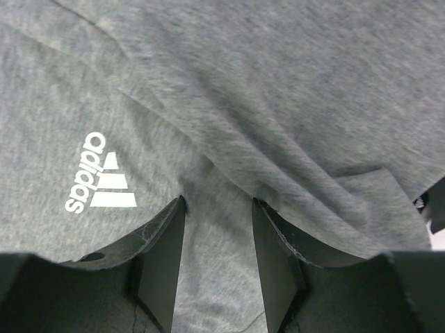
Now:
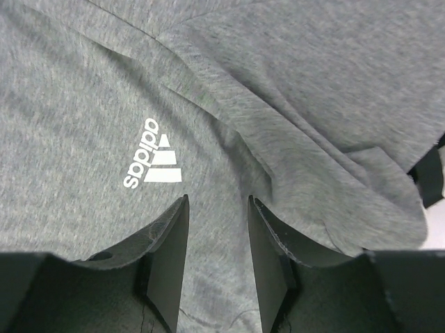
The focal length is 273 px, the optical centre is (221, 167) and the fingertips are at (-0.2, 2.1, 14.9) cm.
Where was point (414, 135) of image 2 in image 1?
[431, 155]
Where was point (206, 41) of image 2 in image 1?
[164, 29]
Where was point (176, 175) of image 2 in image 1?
[128, 200]
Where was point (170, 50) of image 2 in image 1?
[116, 41]
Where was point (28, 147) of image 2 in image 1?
out of view
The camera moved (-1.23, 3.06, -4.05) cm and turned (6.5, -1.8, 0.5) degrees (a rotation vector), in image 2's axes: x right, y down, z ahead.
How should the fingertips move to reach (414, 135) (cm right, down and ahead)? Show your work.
In image 1: (431, 155)
Lens distortion: small
Corrected for the turn = (431, 155) rotated by (-6.5, 1.8, -0.5) degrees = (445, 184)
Shift in y = 184 - 135 = 49 px
Pixels from centre = 184 - 167 = 17 px
Depth = (focal length * move down - pixels from centre * move ahead) / shift = (273 * 3.06 - 17 * (-4.05)) / 49 = (835.38 - (-68.85)) / 49 = 904.23 / 49 = 18.5 cm
Right of the camera ≈ 13.3 cm
Down from the camera ≈ -2.2 cm
Offset = (right, down, depth) - fingertips = (13.3, -2.2, 18.5) - (-0.2, 2.1, 14.9) = (13.5, -4.3, 3.6) cm
Between the fingers? no
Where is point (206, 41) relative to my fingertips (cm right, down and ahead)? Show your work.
In image 1: (164, 29)
Lens distortion: small
Corrected for the turn = (164, 29) rotated by (-6.5, 1.8, -0.5) degrees = (174, 67)
Shift in x = 174 - 206 = -32 px
Pixels from centre = 174 - 221 = -47 px
Depth = (focal length * move right - pixels from centre * move ahead) / shift = (273 * (-1.23) - (-47) * (-4.05)) / (-32) = (-335.79 - 190.35) / (-32) = -526.14 / (-32) = 16.4 cm
Right of the camera = (x - centre x) * depth / focal length = (206 - 221) * 16.4 / 273 = -0.9 cm
Down from the camera = (y - centre y) * depth / focal length = (41 - 167) * 16.4 / 273 = -7.6 cm
Offset = (right, down, depth) - fingertips = (-0.9, -7.6, 16.4) - (-0.2, 2.1, 14.9) = (-0.7, -9.7, 1.5) cm
Between the fingers? no
